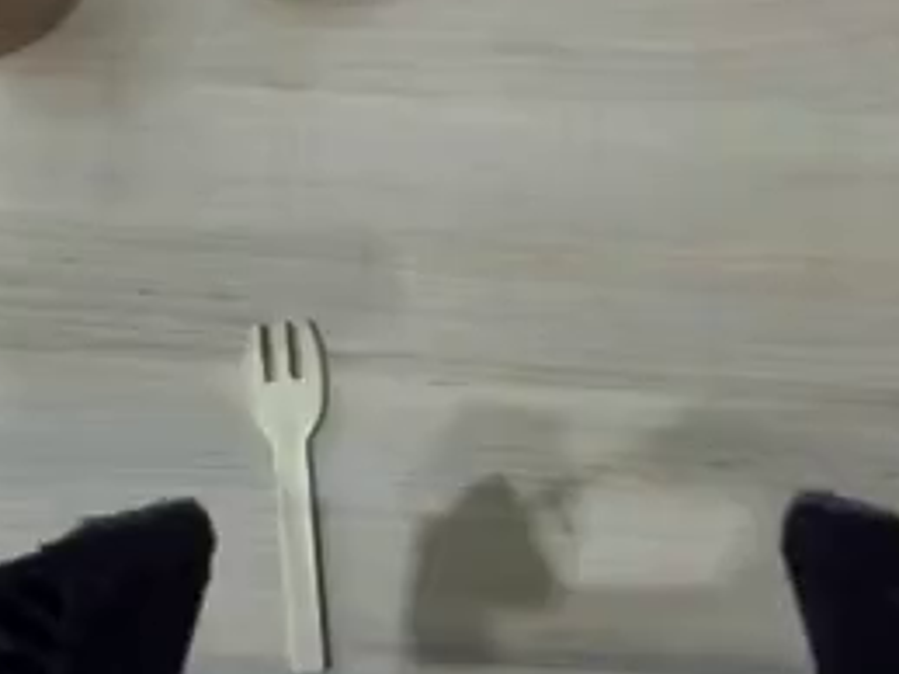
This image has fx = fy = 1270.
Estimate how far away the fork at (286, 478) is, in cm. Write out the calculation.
Actual span ≈ 10.9 cm
Edges: (285, 321), (289, 665)
Apparent span = √((289 − 285)² + (665 − 321)²) = 344 px
Distance from the camera = focal length × actual span ÷ apparent span = 1270 × 10.9 ÷ 344 = 40.2 cm
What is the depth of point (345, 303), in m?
0.409
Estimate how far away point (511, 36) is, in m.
0.407
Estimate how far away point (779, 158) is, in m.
0.399
